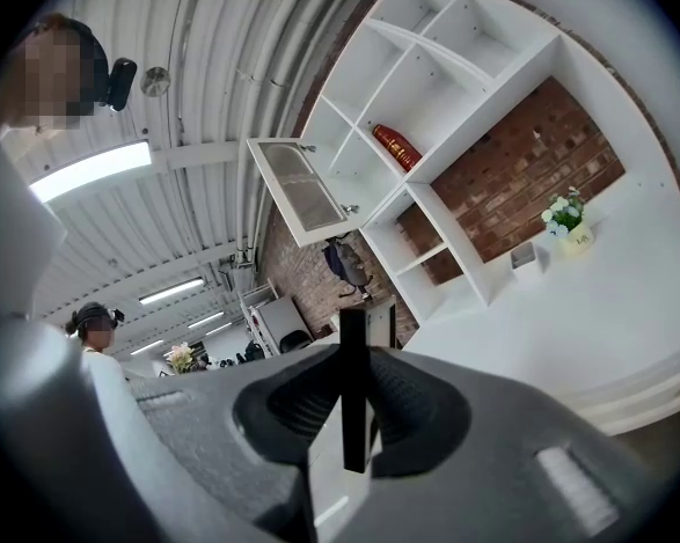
Prompt: For this image, determine the depth of pixel (432, 107). I need it in mm. No need to be exact. Just the number.
Response: 517

Prompt: Quick one: depth of pixel (379, 134)? I need it in mm. No need to be exact. Just the number.
Response: 595

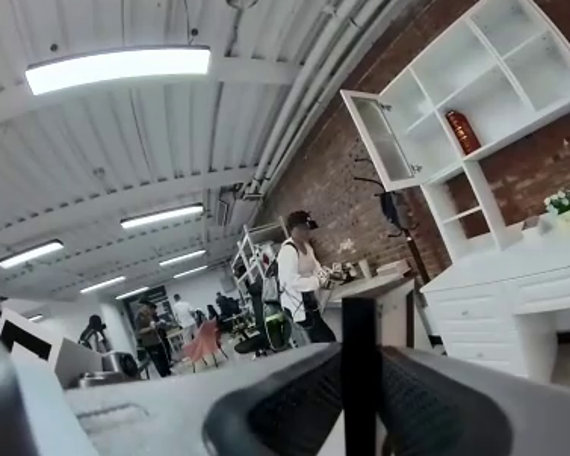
Prompt: For this image, determine the depth of pixel (203, 186). I need it in mm. No need to be exact. Just the number.
Response: 3667

Prompt: Quick one: depth of pixel (203, 268)? I need it in mm. No need to be exact. Just the number.
Response: 5343

